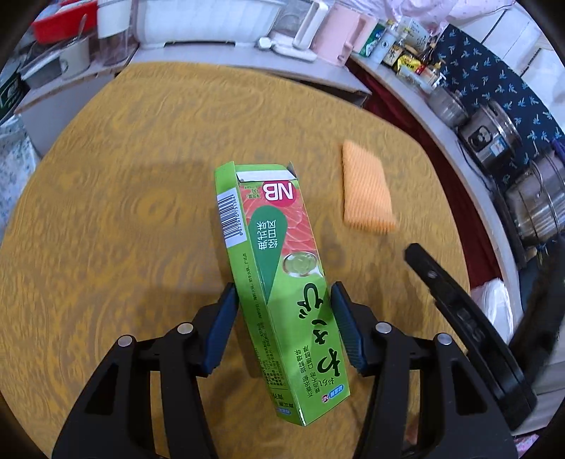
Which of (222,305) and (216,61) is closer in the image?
(222,305)

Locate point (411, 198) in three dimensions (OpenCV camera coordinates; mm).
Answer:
(199, -48, 293)

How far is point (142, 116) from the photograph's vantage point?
20.4 cm

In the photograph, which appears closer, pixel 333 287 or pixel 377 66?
pixel 333 287

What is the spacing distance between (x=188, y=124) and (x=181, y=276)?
0.578 feet

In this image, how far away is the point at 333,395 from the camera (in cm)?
9.8

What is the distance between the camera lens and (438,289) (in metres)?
0.110

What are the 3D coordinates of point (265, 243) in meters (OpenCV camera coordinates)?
(-0.009, 0.007, 0.112)

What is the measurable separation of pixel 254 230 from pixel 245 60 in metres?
0.500

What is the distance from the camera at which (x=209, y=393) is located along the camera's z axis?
117mm

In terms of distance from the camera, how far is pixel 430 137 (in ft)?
1.552

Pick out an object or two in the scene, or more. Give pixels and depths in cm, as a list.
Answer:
- desk (106, 219): 14.4 cm
- long green carton (274, 275): 10.8 cm

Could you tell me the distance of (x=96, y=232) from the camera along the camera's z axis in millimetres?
136

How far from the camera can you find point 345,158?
258mm

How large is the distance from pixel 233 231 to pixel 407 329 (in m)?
0.208

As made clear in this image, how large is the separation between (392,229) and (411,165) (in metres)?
0.203

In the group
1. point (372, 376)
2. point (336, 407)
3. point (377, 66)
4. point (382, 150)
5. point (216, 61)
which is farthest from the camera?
point (377, 66)

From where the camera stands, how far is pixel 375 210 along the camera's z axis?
22.5cm
